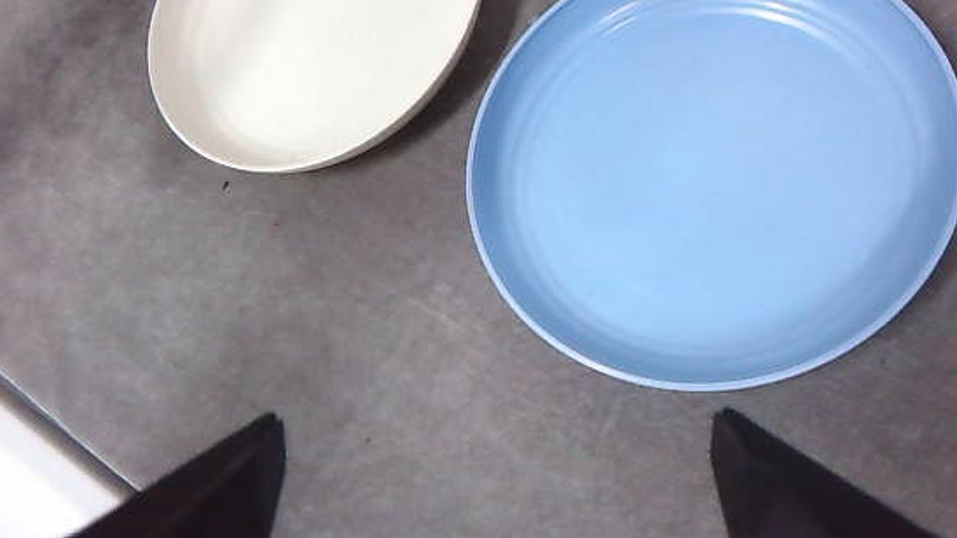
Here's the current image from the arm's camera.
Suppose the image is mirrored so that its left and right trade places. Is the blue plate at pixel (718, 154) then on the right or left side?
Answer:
left
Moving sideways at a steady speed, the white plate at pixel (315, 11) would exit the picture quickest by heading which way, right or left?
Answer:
left
